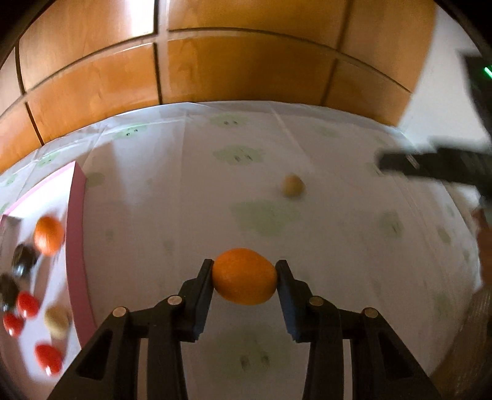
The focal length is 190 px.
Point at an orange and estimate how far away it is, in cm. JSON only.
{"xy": [243, 277], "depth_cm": 9.3}
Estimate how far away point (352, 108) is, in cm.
40.4
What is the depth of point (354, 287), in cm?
14.5
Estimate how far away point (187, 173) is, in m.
0.202
